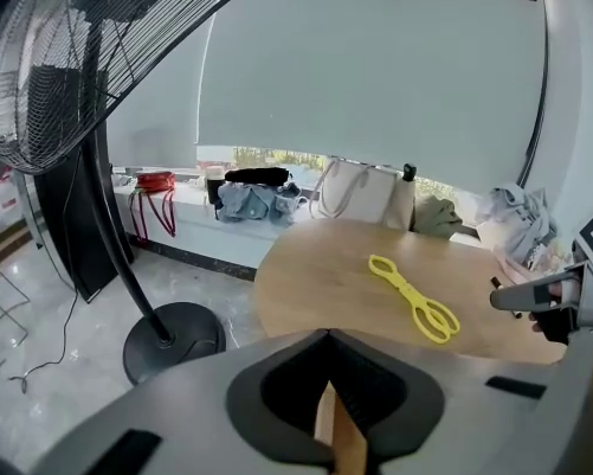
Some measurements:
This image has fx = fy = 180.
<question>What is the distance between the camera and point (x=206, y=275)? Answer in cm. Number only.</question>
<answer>94.0</answer>
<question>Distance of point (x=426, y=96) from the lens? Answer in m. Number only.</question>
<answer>0.519</answer>
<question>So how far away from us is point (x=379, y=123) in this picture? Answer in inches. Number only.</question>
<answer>24.7</answer>
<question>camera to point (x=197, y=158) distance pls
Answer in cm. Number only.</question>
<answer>88.8</answer>
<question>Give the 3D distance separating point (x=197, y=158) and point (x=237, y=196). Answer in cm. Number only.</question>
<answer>46.9</answer>
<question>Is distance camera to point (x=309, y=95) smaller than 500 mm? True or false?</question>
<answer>False.</answer>
